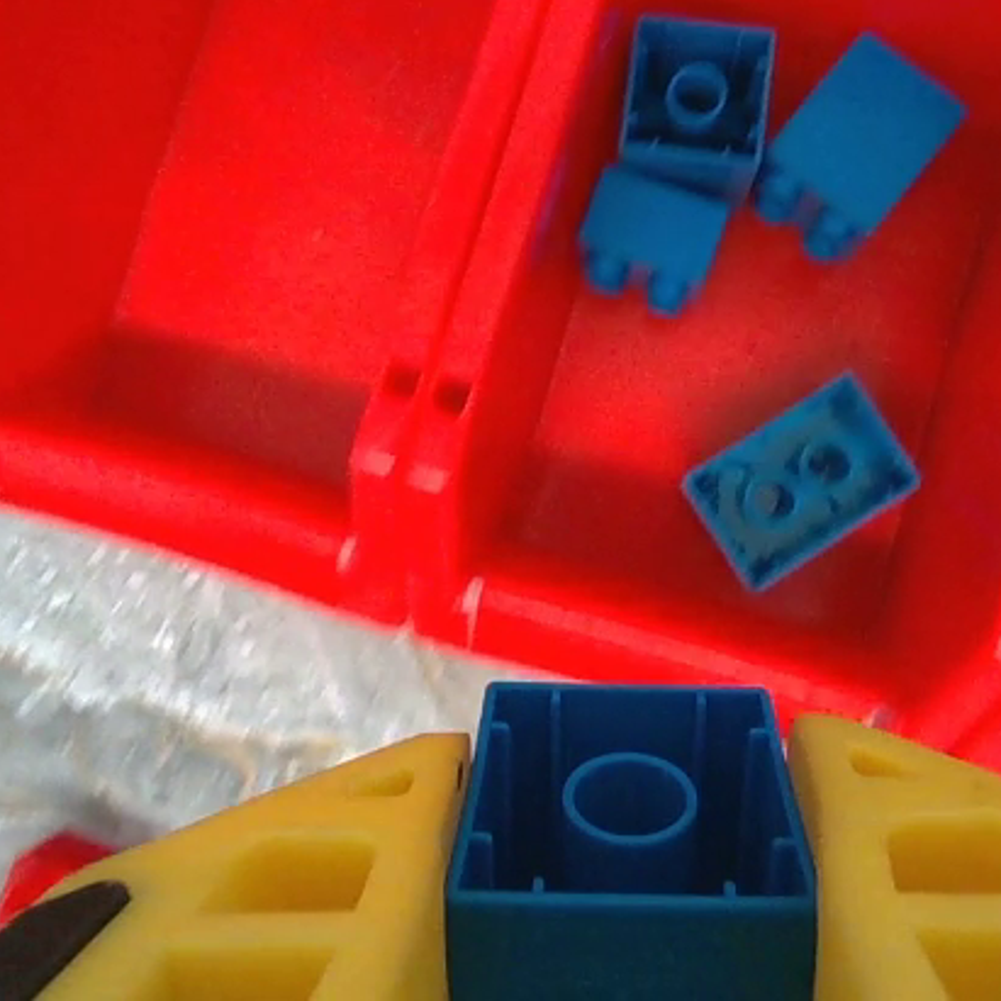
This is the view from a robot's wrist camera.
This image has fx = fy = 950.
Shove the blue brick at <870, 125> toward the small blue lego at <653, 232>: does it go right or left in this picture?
left
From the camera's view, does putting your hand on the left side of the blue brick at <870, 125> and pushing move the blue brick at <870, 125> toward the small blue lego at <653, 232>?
no
